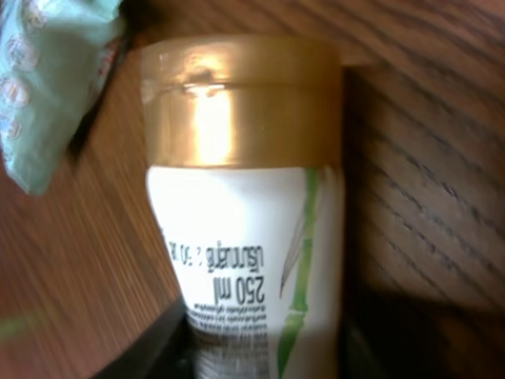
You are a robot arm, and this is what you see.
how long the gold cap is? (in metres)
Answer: 0.044 metres
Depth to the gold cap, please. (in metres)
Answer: 0.065 metres
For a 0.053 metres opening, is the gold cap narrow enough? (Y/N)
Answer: Y
